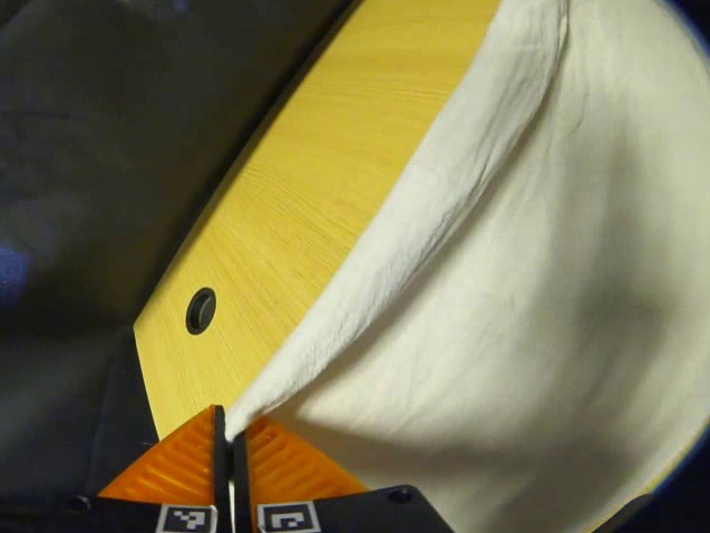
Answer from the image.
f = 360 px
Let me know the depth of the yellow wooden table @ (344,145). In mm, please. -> Roughly 318 millimetres.
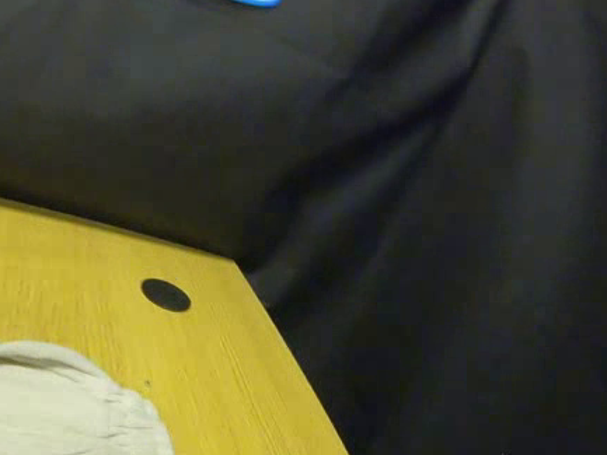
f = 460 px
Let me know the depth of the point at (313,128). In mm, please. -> Roughly 586 millimetres.
